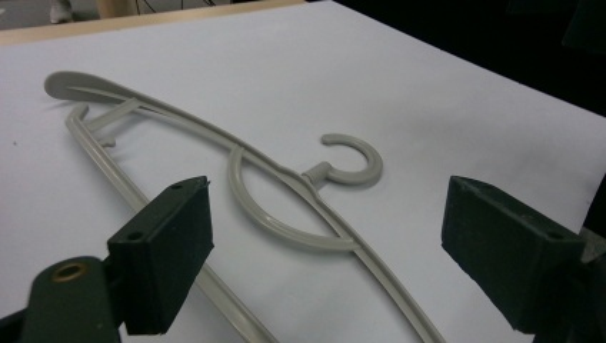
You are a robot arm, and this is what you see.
Would pixel (206, 43) be farther from the viewpoint than pixel (240, 255)?
A: Yes
B: No
A

In this image, which is closer: pixel (93, 179) or pixel (402, 152)?
A: pixel (93, 179)
B: pixel (402, 152)
A

From the camera's viewpoint, is pixel (235, 293) closer in than pixel (49, 167)?
A: No
B: Yes
B

Say how far pixel (206, 43) is from pixel (235, 293).
A: 33.0 cm
B: 47.4 cm
C: 23.0 cm
D: 67.9 cm
A

Work out how far pixel (29, 220) is from pixel (240, 255).
A: 18.1 cm
B: 25.4 cm
C: 12.9 cm
C

What's the 3D distance pixel (49, 167) to pixel (402, 152)?
A: 18.1 cm
B: 44.1 cm
C: 28.3 cm
C

Distance of pixel (29, 220) from the lens?
A: 10.6 cm
B: 18.6 cm
B

